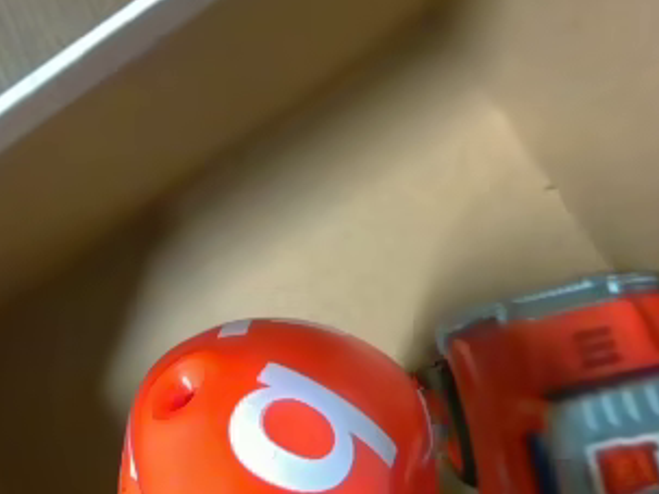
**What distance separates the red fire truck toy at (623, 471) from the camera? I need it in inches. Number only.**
5

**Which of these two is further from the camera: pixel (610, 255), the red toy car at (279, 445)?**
pixel (610, 255)

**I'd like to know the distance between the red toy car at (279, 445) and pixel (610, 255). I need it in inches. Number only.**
6

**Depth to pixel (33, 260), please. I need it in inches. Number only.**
7

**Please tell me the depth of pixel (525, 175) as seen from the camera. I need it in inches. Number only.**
8

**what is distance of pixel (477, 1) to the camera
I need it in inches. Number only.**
7

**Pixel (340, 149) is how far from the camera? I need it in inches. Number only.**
8

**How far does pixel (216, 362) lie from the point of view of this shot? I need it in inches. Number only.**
3

